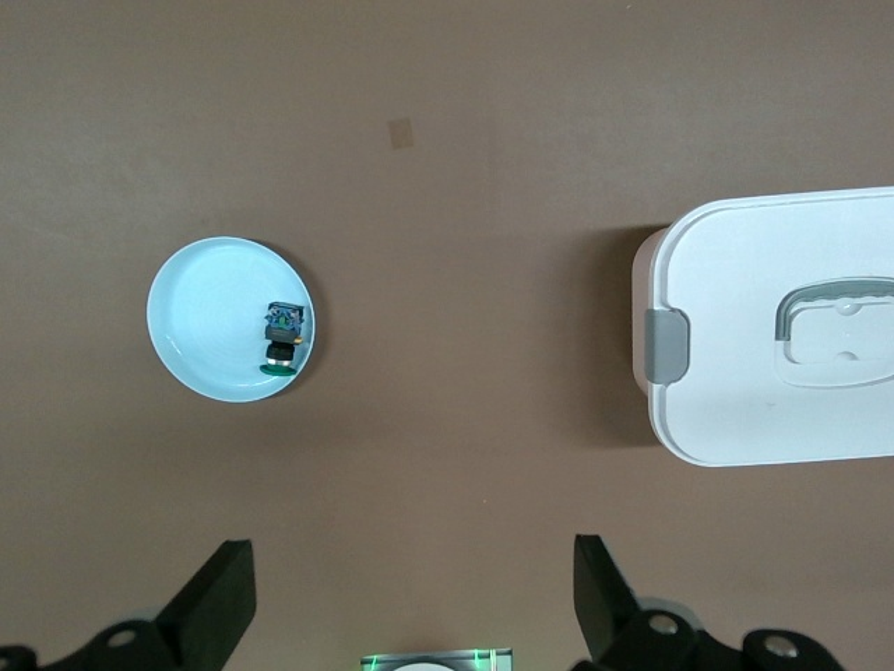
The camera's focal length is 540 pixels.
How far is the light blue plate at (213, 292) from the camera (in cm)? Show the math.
True span: about 18.5 cm
Edge pixels: (230, 238), (230, 401)
Span in pixels = 401 - 238 = 163 px
Distance from the camera = focal length * true span / span in pixels = 540 * 18.5 / 163 = 61.3 cm
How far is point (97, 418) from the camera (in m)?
0.641
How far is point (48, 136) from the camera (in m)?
0.577
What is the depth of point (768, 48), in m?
0.559
